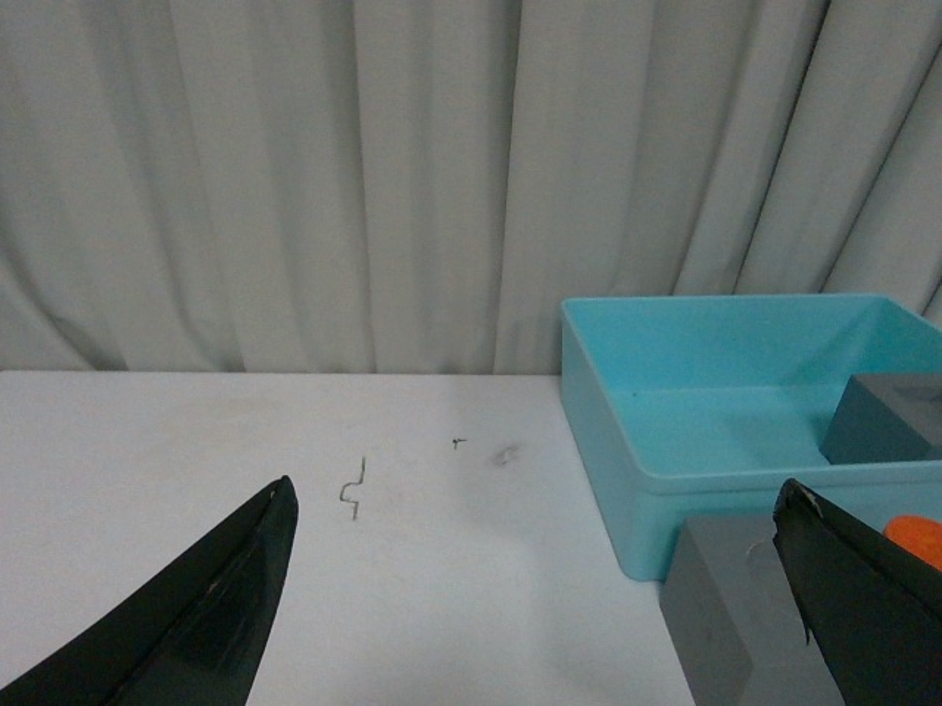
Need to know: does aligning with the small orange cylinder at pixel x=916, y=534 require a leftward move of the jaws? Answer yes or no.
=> no
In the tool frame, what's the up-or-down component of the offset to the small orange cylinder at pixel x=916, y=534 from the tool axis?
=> Target offset 7.0 inches down.
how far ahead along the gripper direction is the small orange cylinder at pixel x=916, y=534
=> Approx. 6.1 inches.
